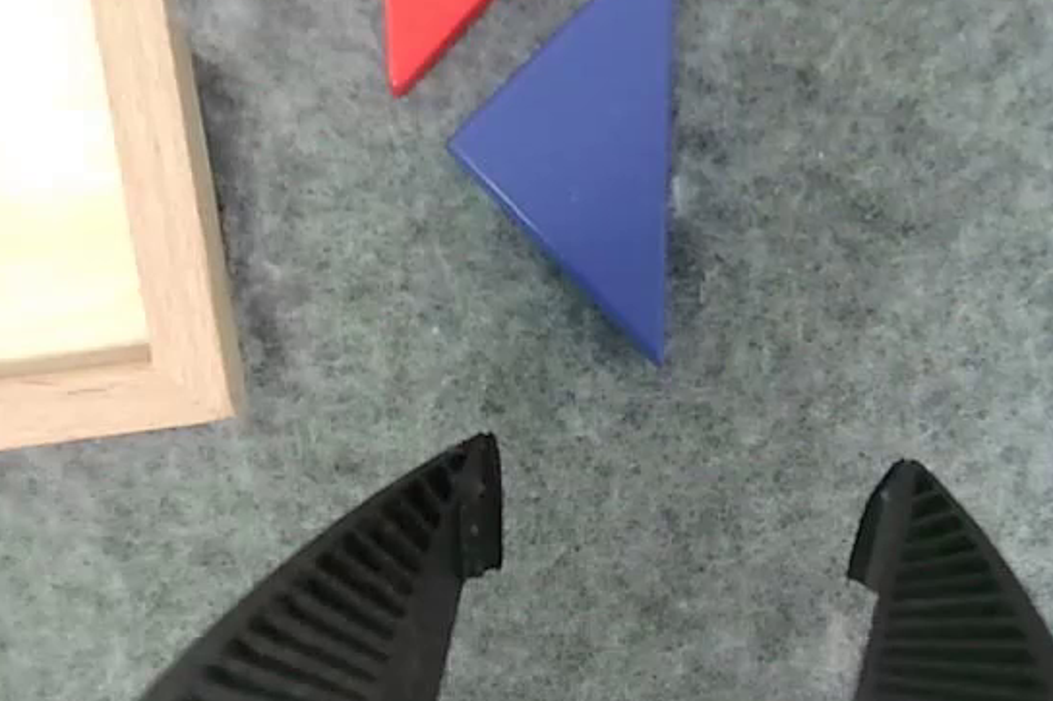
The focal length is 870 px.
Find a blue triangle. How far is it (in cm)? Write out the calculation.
Position in the image: (571, 144)
Edge pixels: (454, 136), (670, 144)
Size in pixels = √((670 - 454)² + (144 - 136)²) = 216 px
Actual size ≈ 3.3 cm
Distance = focal length · actual size / size in pixels = 870 · 3.3 / 216 = 13.3 cm
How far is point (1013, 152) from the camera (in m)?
0.150
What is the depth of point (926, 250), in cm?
15.0
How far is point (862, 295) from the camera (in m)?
0.150
